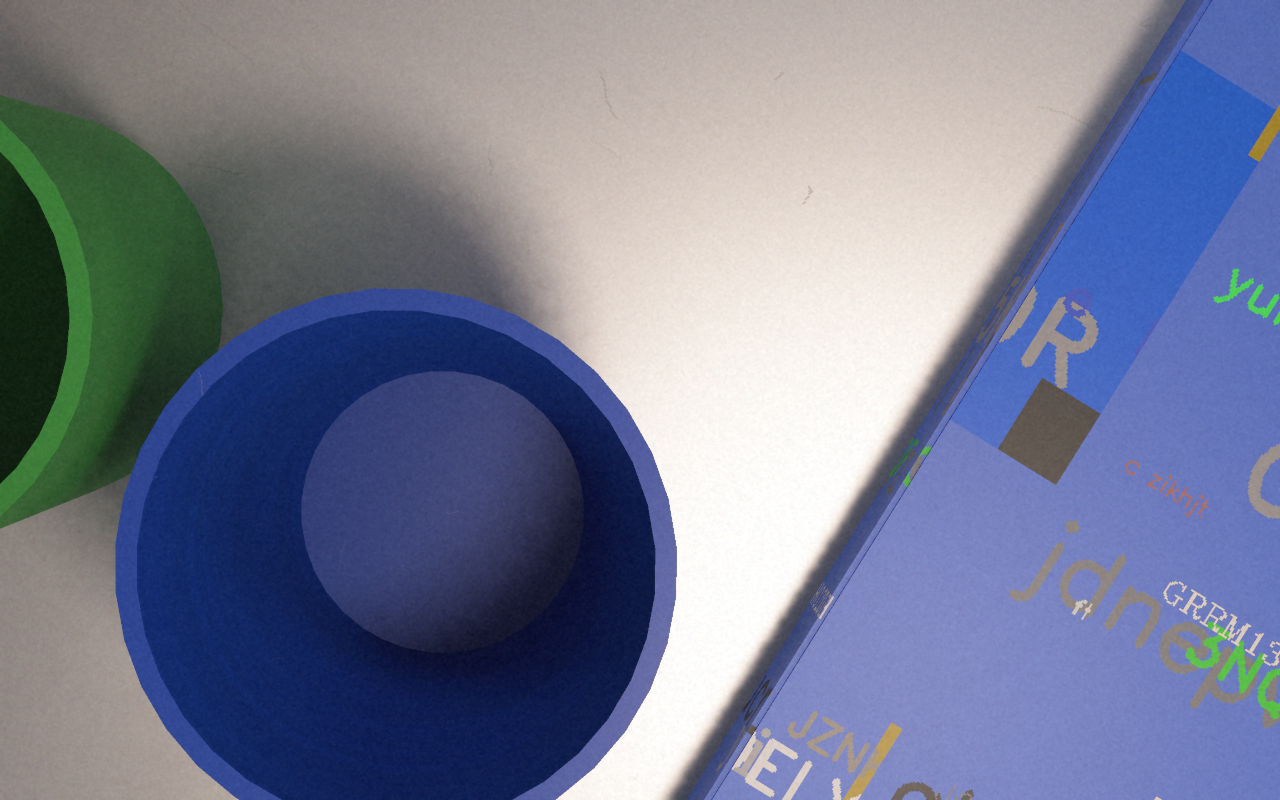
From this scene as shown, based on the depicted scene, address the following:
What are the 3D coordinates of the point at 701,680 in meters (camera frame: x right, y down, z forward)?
(0.011, 0.049, 0.431)

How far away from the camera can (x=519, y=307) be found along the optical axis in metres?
0.427

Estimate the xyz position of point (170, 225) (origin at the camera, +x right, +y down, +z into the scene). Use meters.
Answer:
(-0.075, -0.028, 0.394)

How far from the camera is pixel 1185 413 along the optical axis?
0.408 meters

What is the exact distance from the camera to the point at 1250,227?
1.333ft

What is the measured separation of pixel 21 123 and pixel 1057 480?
6.95 inches

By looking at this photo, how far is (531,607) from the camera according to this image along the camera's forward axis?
426 millimetres

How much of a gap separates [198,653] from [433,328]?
0.058 meters

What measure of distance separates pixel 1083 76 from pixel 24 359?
18.8 cm

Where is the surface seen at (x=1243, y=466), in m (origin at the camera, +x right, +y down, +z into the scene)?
(0.100, 0.011, 0.408)

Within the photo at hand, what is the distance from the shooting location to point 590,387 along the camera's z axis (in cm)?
34.1

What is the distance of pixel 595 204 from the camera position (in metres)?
0.426

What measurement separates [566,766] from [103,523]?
12.2cm

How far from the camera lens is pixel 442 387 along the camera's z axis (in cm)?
42.4

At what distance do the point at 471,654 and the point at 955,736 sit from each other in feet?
0.272

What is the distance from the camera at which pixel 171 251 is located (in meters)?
0.387

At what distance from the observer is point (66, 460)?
13.32 inches

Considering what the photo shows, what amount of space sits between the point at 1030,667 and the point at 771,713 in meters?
0.044
